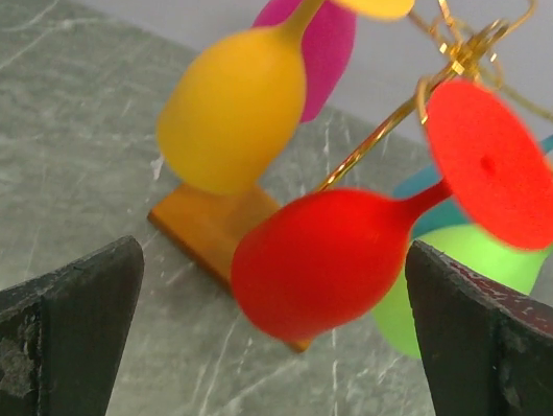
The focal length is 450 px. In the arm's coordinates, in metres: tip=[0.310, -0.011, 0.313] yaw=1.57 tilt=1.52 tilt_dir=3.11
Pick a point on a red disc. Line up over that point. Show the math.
Red disc: at (484, 146)
Spot straight below the gripper: (109, 406)
Error right in the image ≈ 0.074 m
Error up in the image ≈ 0.046 m
Image right, in the arm's axes = (cos(yaw), sin(yaw)) = (cos(1.57), sin(1.57)) = (0.001, 1.000)
Image up, in the arm's axes = (-sin(yaw), cos(yaw)) = (-1.000, 0.001)
Move = error right × image right + error up × image up = 0.074 × (0.001, 1.000) + 0.046 × (-1.000, 0.001) = (-0.046, 0.074) m
Goal = tip + move = (0.310, -0.011) + (-0.046, 0.074) = (0.264, 0.063) m
Distance to move = √((-0.046)² + 0.074²) = 0.087 m
Lined up to begin with (within 0.02 m)? 0.087 ≥ 0.02, so no
